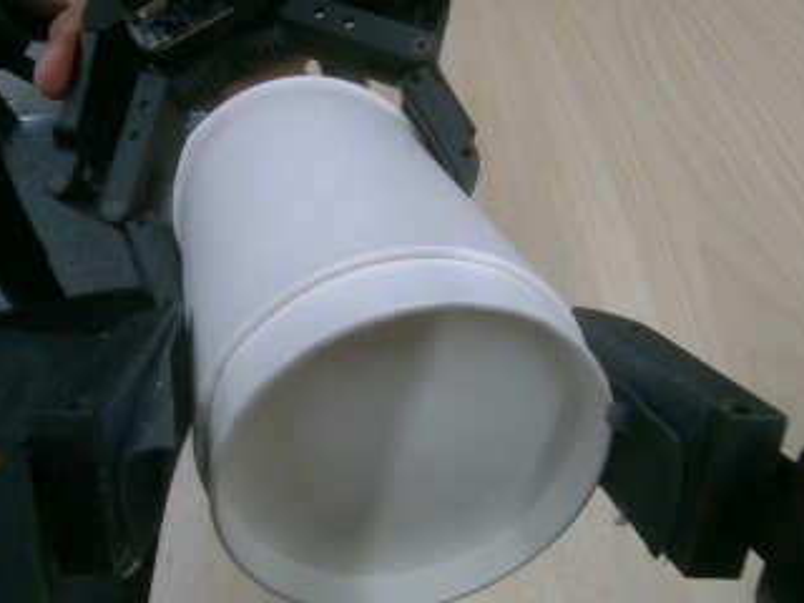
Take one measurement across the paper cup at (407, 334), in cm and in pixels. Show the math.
Real size ~ 5.3 cm
Edges: (195, 355), (570, 319)
Apparent size = sqrt((570 - 195)**2 + (355 - 319)**2) = 377 px
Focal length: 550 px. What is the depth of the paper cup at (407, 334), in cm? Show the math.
Depth = focal length * real size / apparent size = 550 * 5.3 / 377 = 7.7 cm
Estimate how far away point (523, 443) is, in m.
0.082
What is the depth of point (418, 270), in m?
0.070
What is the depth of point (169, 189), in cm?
17.2
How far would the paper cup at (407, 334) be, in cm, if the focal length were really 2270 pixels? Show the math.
Depth = focal length * real size / apparent size = 2270 * 5.3 / 377 = 31.9 cm
